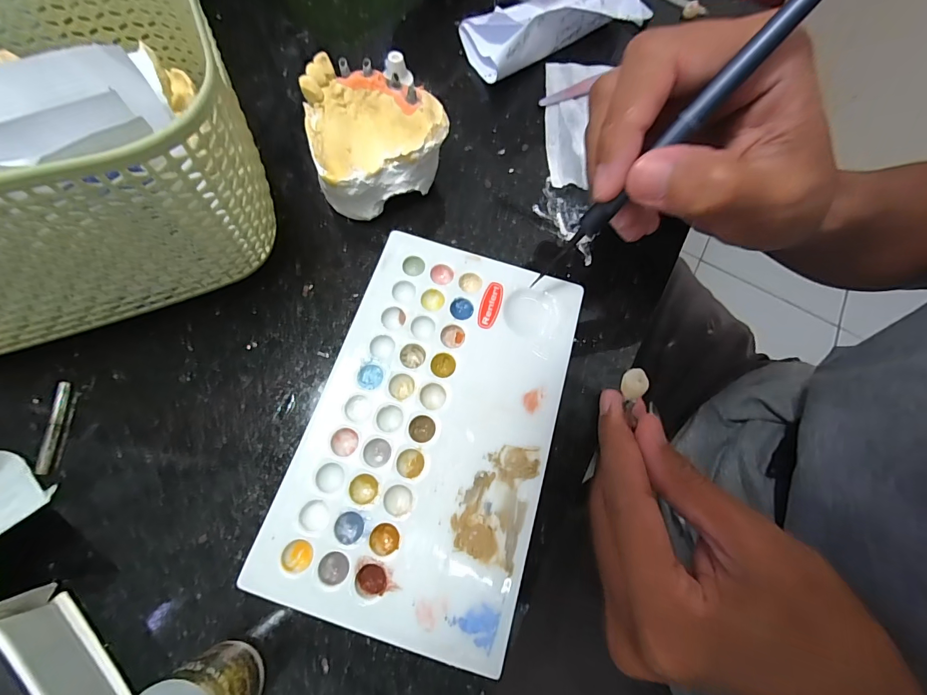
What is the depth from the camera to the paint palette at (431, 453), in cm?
16.5
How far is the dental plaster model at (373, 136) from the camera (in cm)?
19.3
